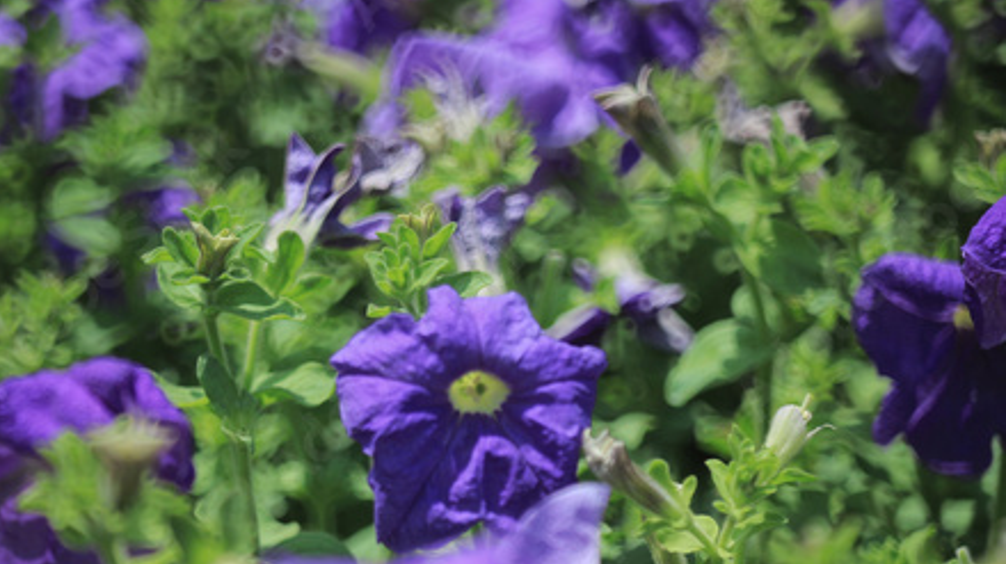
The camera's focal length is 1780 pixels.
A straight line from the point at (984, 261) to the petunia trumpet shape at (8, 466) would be 233 mm long.
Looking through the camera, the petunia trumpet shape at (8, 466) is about 416 mm away.
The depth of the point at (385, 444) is 421 mm.
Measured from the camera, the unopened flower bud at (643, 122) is 468 mm away.
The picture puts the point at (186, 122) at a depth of 607 mm.
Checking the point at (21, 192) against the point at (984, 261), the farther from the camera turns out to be the point at (21, 192).
